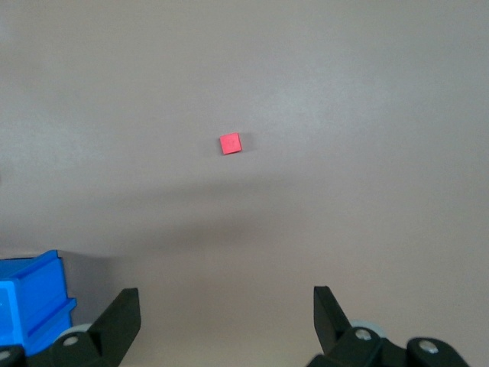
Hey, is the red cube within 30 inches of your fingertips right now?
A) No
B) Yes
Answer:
B
